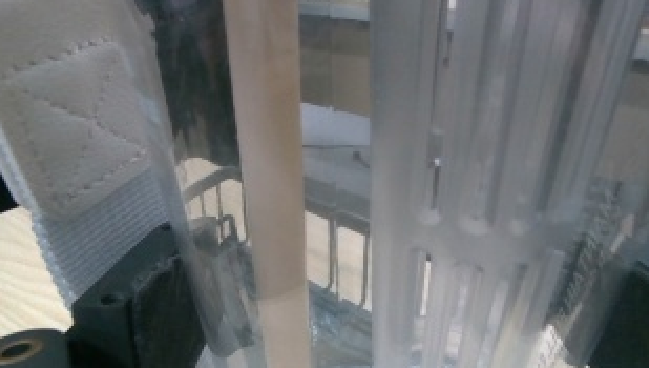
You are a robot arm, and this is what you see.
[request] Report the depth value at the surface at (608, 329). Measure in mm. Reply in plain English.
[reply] The surface at (608, 329) appears at a camera distance of 78 millimetres.
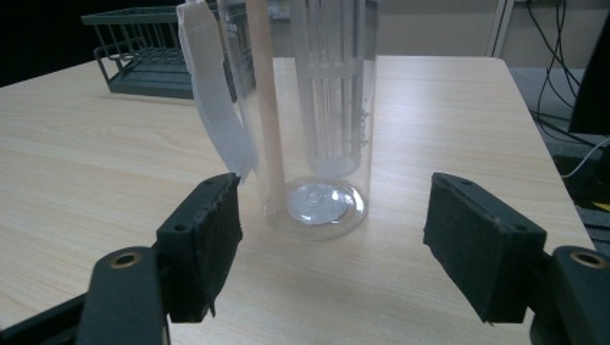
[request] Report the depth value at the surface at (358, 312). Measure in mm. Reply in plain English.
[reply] The surface at (358, 312) appears at a camera distance of 151 millimetres.
